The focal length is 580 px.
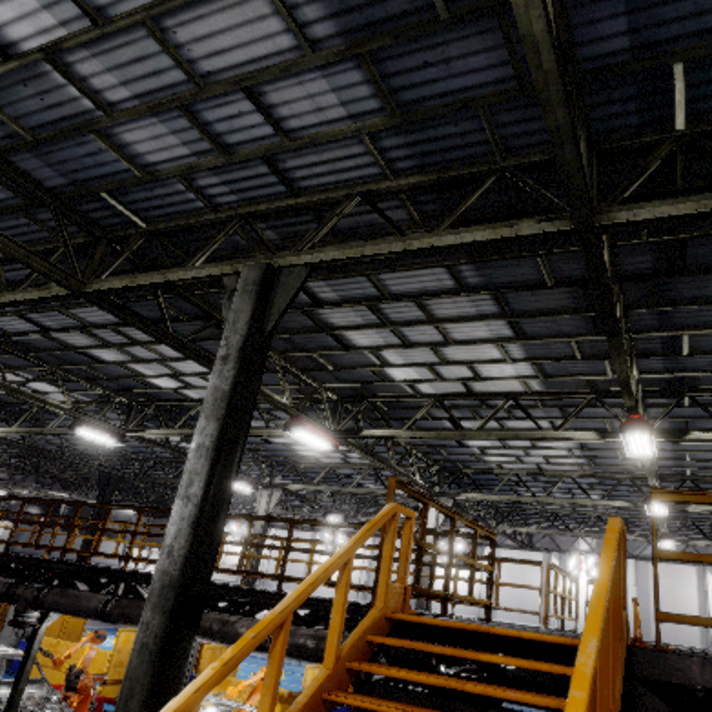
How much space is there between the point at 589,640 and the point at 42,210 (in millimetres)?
9769

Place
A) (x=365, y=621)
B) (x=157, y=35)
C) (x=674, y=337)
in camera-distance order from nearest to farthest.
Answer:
(x=365, y=621) → (x=157, y=35) → (x=674, y=337)

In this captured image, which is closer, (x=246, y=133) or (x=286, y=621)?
(x=286, y=621)

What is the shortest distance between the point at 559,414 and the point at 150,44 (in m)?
11.9

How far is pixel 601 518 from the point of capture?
25.2 meters

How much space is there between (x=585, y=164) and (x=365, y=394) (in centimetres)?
1027

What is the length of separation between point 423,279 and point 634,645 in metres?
6.16

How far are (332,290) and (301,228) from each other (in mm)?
1834

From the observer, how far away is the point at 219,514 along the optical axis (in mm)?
6598

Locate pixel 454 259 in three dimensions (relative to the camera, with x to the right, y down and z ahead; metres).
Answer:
(1.53, -1.48, 8.75)

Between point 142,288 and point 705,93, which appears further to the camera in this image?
point 142,288

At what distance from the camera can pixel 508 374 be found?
41.3 feet

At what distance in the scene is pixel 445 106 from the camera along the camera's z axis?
6.05 metres

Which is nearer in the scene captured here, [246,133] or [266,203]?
[246,133]

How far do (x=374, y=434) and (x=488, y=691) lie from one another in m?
10.6

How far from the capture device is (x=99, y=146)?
796 cm

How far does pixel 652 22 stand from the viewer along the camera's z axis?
4.79 meters

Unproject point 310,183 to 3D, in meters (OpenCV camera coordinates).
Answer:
(-0.56, -2.29, 7.78)

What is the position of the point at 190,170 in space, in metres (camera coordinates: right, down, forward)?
(-2.12, -2.44, 7.92)

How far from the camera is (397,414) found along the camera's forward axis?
16.6m

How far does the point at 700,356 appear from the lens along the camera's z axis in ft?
33.5

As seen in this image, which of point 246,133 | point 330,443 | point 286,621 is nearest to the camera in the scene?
point 286,621

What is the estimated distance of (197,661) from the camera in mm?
22316
